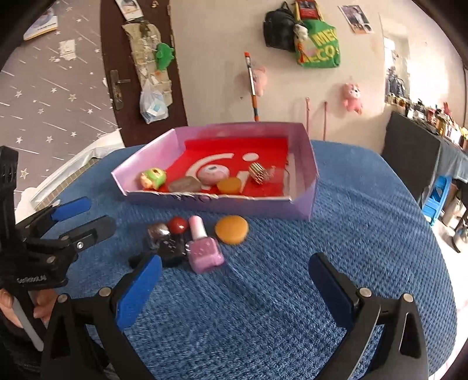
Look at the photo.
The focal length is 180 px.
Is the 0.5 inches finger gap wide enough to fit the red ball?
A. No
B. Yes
A
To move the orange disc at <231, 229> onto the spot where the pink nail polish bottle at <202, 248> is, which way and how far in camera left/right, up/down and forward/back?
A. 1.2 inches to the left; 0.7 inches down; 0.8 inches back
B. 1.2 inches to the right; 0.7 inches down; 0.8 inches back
A
